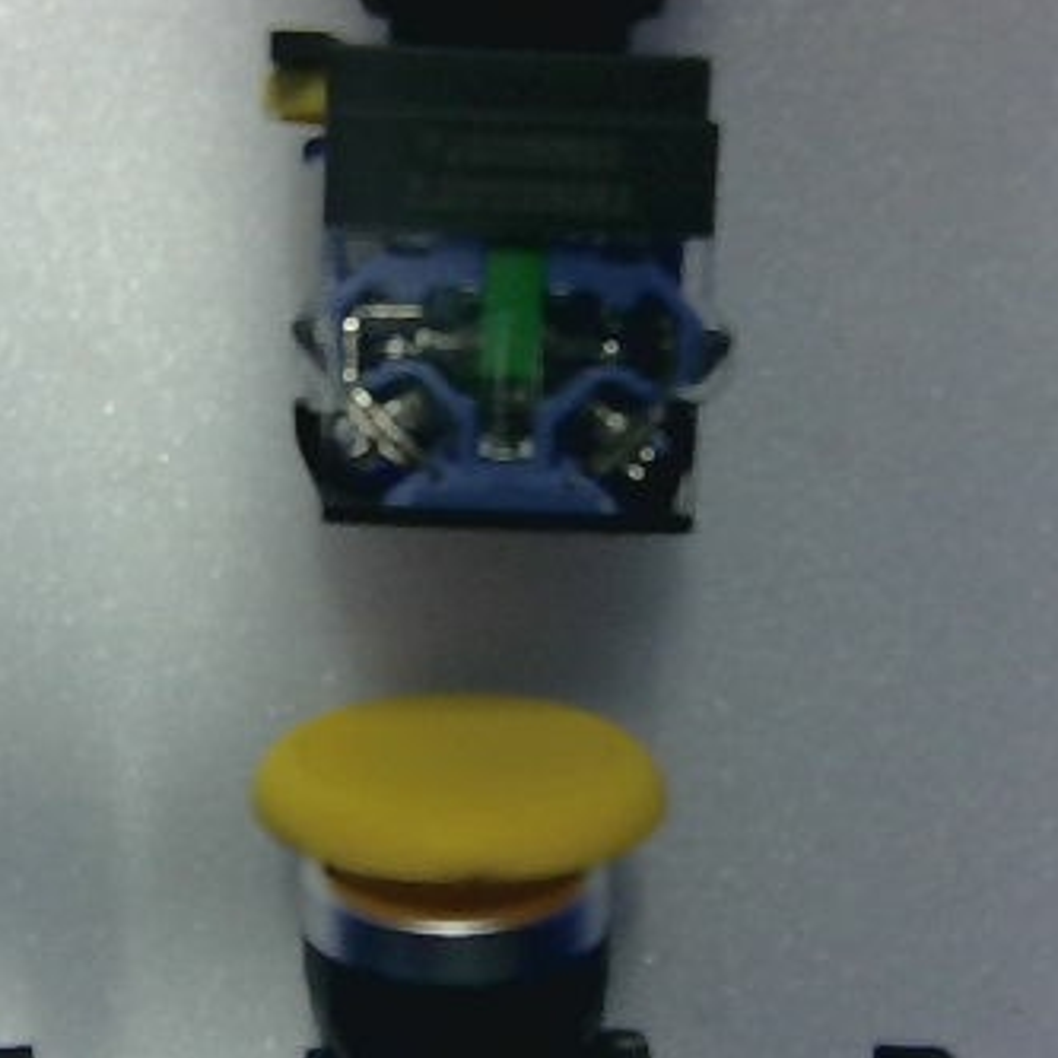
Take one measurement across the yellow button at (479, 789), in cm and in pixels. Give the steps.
Real size ~ 3.9 cm
Edges: (255, 789), (662, 789)
Size in pixels = 662 - 255 = 407 px
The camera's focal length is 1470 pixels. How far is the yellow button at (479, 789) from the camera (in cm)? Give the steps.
Distance = focal length * real size / size in pixels = 1470 * 3.9 / 407 = 14.1 cm
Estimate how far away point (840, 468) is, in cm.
15.5
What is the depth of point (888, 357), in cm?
15.3
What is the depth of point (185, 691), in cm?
15.9
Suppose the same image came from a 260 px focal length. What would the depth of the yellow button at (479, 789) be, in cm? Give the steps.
Distance = focal length * real size / size in pixels = 260 * 3.9 / 407 = 2.5 cm
